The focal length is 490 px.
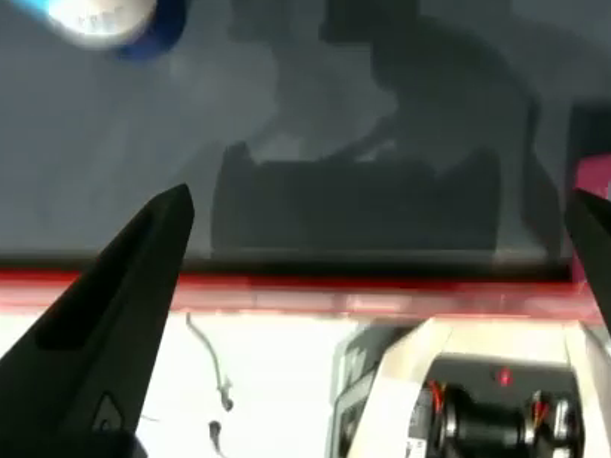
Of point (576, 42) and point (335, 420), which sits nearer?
point (576, 42)

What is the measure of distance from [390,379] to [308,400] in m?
0.303

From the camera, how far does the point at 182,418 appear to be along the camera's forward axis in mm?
1146

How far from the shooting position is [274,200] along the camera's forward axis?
0.169 metres

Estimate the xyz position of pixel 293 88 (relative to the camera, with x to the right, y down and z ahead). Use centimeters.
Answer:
(-0.4, -4.8, 16.7)

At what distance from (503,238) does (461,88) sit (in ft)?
0.174

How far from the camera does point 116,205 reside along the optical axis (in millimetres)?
175

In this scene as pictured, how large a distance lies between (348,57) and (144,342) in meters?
0.113

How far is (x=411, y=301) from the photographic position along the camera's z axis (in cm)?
16.7

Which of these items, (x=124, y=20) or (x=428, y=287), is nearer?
(x=124, y=20)

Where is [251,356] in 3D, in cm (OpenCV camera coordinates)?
(-11.4, 28.1, 109.0)

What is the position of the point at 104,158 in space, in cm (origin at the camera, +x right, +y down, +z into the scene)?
(-6.9, -2.5, 17.5)

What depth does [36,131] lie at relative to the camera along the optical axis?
0.582 ft

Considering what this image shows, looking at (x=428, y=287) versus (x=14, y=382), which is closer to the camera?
(x=14, y=382)

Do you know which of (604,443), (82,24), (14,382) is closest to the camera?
(14,382)

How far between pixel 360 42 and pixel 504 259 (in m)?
0.089

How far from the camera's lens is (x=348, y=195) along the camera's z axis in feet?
0.544

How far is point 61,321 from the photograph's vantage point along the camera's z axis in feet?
0.295

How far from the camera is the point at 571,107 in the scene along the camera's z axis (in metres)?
0.156

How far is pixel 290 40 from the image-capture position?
0.546ft

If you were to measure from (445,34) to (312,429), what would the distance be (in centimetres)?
108.2

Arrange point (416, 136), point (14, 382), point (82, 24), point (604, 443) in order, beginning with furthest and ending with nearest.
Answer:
1. point (604, 443)
2. point (416, 136)
3. point (82, 24)
4. point (14, 382)

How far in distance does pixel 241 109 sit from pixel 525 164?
0.324 feet
